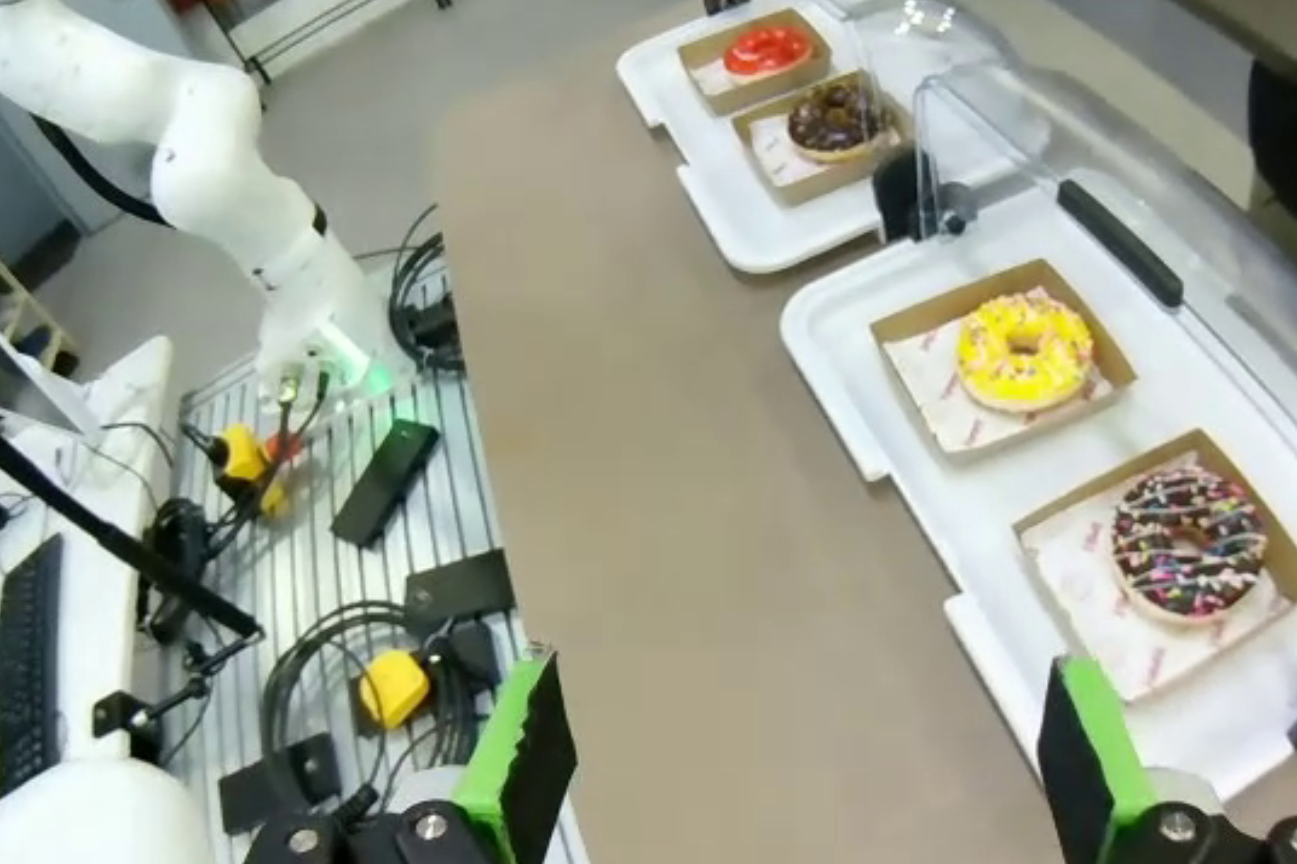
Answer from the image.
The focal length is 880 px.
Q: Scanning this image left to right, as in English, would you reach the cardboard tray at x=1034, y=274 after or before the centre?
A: after
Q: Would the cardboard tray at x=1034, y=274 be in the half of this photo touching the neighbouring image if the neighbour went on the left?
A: no
